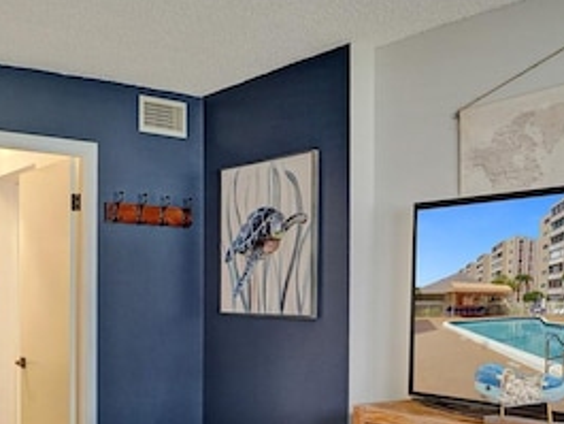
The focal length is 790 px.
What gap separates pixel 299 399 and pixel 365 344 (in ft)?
1.72

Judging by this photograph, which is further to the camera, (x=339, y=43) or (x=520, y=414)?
(x=339, y=43)

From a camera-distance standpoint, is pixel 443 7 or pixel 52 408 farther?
pixel 52 408

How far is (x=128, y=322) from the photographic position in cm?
437

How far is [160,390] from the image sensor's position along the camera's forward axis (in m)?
4.46

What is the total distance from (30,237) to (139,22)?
1.78m

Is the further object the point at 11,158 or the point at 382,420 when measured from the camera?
the point at 11,158

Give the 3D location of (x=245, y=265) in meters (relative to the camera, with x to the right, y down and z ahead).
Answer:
(-0.21, 0.30, 4.38)

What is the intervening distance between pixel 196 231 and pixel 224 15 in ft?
5.20

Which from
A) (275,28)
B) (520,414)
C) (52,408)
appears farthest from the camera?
(52,408)

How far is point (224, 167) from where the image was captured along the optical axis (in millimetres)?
4630

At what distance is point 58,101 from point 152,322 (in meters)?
1.34

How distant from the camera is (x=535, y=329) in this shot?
9.71 feet

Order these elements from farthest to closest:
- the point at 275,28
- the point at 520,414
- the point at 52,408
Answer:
the point at 52,408 > the point at 275,28 > the point at 520,414

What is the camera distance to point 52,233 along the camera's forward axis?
4420 mm

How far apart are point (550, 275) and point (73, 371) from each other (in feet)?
8.15

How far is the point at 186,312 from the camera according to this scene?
15.2 ft

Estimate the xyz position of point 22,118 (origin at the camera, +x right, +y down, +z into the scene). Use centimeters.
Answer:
(-135, -49, 404)

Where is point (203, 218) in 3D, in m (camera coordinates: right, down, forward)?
(-0.48, 0.04, 4.73)

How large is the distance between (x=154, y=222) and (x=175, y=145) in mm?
492

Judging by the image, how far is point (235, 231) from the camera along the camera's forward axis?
4.48 metres

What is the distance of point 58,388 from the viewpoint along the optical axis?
4.27 m

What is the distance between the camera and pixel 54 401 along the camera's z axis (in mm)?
4299
